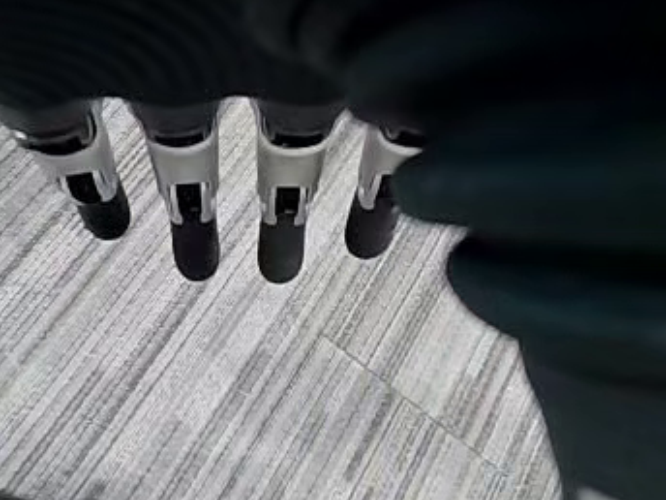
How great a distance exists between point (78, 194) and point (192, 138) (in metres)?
0.039

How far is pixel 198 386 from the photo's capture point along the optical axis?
566mm

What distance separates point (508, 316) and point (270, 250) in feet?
0.413

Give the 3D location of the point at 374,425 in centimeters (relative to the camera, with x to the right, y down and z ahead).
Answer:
(4.6, 19.0, 64.2)

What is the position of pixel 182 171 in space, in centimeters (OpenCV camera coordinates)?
(-3.7, -1.9, 14.7)

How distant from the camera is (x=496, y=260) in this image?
0.066m

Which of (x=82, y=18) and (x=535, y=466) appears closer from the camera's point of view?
(x=82, y=18)

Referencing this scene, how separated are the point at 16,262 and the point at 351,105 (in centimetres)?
53.8

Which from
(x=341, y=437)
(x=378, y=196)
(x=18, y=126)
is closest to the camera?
(x=18, y=126)

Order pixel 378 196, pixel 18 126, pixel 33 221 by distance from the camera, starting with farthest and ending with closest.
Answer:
pixel 33 221
pixel 378 196
pixel 18 126

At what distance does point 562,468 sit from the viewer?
74mm

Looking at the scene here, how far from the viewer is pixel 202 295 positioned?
598mm

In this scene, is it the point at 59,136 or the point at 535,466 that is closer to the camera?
the point at 59,136

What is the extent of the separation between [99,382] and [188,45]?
51.0 cm

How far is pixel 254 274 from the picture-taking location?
0.634 m

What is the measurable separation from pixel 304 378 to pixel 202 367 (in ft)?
0.369

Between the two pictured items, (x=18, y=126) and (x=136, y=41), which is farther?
(x=18, y=126)

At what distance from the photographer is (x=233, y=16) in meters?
0.072

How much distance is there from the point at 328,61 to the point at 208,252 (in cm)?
12.9

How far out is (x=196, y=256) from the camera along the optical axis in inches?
7.41

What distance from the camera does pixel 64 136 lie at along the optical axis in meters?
0.119

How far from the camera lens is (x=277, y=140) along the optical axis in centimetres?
13.2

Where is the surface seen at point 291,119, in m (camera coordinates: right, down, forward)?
(-0.008, -0.023, 0.114)
